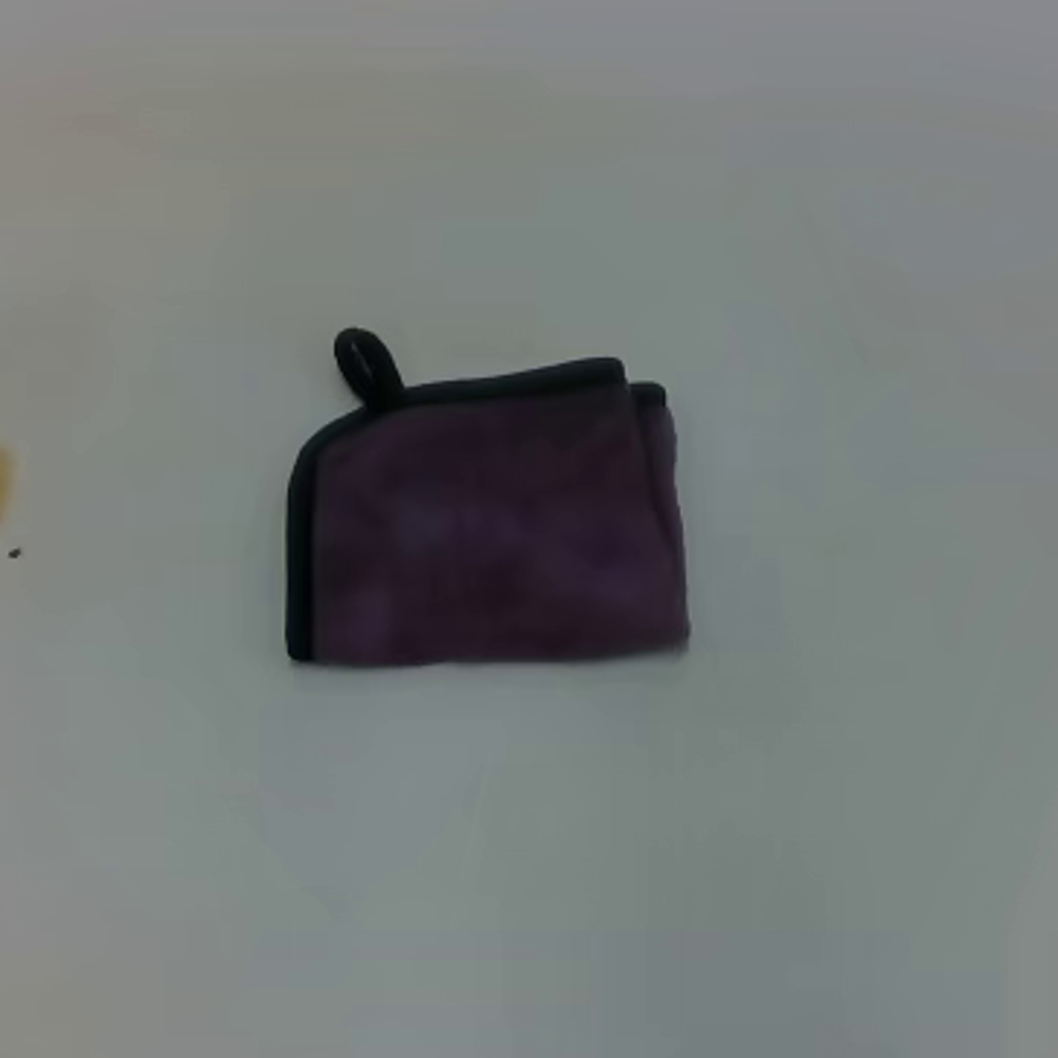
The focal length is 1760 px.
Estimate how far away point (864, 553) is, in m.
0.583
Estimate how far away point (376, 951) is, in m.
0.506
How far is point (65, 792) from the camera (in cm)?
53.5
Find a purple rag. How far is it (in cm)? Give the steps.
Pixel: (489, 518)
Opposite edges: (289, 498), (678, 498)
Size in the image = 678 - 289 = 389 px
Real size ~ 12.8 cm
Depth = focal length * real size / size in the image = 1760 * 12.8 / 389 = 57.9 cm
